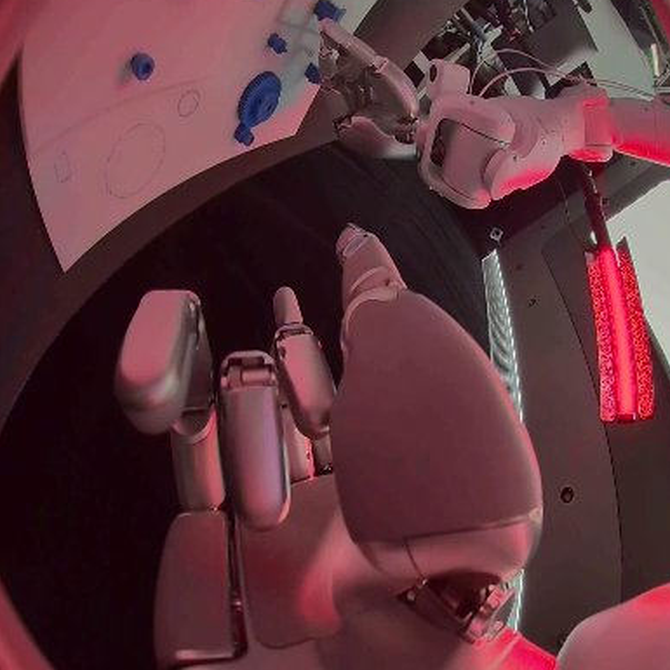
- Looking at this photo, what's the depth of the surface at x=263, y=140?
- 31.1 cm
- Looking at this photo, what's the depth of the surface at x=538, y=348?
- 129.7 cm
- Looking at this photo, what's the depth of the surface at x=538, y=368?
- 122.7 cm
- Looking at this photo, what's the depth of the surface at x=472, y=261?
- 229.6 cm
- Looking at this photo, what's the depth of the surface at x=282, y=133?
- 34.0 cm
